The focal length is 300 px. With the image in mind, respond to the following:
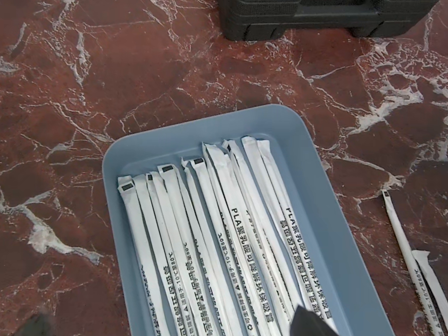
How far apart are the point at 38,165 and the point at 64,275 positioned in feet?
0.324

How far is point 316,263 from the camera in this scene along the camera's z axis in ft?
0.953

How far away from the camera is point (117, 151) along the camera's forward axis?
246 millimetres

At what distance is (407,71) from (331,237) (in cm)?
23.5

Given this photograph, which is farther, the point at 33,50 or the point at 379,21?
the point at 379,21

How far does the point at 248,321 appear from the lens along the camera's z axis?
0.252 metres

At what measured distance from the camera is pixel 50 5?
314mm

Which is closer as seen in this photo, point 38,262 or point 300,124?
point 38,262

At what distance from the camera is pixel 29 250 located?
0.236 metres

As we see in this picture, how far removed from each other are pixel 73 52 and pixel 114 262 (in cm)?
21.6

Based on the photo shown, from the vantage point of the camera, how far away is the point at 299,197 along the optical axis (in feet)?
1.006

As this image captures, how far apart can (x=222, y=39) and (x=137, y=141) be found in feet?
0.565

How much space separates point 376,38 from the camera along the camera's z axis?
1.322 ft

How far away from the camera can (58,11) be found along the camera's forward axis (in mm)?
314

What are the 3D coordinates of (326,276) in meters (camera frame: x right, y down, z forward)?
(0.087, 0.090, 0.289)

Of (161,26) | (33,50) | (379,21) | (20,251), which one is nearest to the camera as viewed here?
(20,251)

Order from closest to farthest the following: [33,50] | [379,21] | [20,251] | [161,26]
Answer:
[20,251]
[33,50]
[161,26]
[379,21]

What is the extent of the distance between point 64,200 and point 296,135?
22.4cm

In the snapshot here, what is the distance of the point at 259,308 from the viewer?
0.258 metres

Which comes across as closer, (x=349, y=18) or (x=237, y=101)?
(x=237, y=101)

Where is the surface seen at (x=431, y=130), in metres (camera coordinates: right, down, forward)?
(0.223, -0.040, 0.372)

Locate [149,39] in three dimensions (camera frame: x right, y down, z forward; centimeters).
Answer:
(-8.7, -13.9, 33.0)

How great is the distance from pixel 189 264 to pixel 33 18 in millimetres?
307
